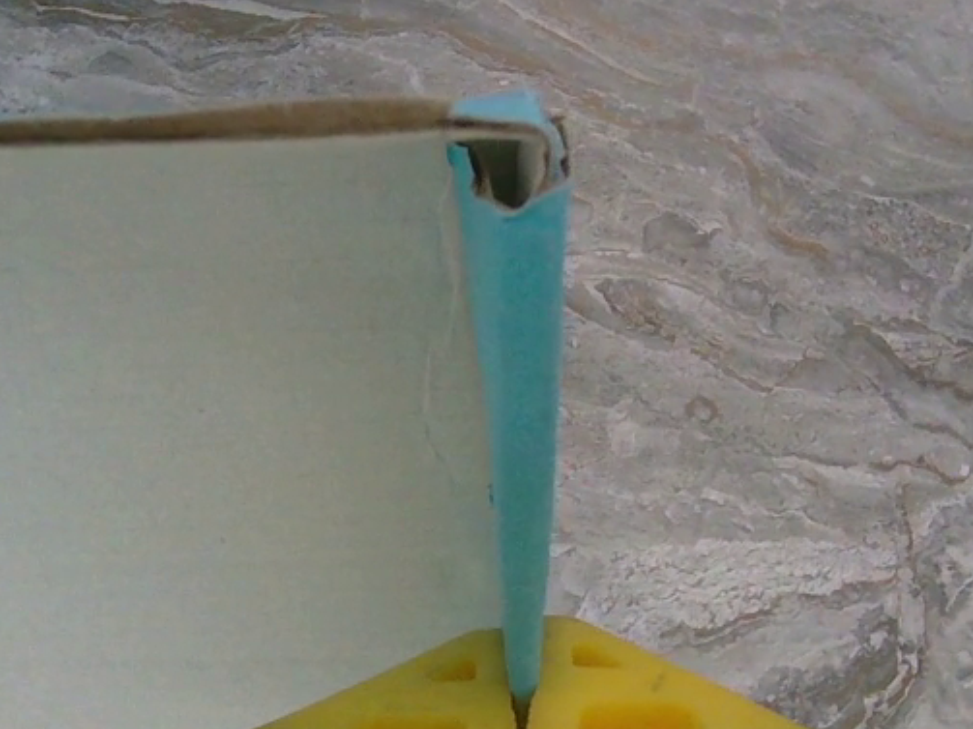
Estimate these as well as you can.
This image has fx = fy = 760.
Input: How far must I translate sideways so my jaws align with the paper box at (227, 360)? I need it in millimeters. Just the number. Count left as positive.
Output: 72
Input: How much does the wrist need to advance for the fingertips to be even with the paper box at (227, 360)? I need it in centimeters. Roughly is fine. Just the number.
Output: 10
